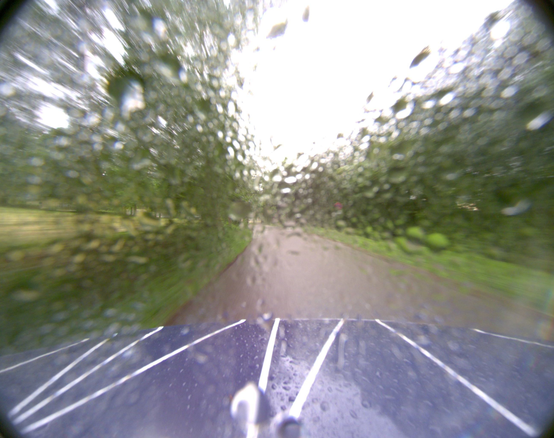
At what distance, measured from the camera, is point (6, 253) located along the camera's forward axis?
4863 mm

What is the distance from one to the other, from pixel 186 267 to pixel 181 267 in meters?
0.30

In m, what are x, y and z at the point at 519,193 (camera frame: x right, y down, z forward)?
(10.70, -1.23, 8.61)

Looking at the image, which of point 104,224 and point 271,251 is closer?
point 271,251

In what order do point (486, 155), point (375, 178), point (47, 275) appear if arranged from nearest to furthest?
point (47, 275) → point (486, 155) → point (375, 178)

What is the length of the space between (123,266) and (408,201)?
1930 cm

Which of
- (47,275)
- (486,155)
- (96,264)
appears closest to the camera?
(96,264)

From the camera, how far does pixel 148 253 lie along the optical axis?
6826 millimetres

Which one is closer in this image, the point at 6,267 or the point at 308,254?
the point at 6,267

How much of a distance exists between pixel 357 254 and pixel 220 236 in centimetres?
827

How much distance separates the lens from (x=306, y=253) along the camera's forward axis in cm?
951

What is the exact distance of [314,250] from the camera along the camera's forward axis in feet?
34.1

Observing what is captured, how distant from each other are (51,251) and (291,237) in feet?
44.5

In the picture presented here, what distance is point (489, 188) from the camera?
9.87m

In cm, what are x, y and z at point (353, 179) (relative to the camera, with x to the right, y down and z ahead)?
(823, -448, 2111)

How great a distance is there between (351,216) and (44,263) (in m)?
25.4

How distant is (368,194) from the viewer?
21.2 meters

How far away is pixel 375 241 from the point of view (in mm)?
13721

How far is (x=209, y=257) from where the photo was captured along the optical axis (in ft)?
29.8

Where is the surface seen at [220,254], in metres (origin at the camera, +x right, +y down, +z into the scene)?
(-3.07, 1.76, 10.38)

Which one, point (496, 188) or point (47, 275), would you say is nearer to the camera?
point (47, 275)

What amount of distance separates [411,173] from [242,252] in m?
9.94

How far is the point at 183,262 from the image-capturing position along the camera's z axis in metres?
7.64
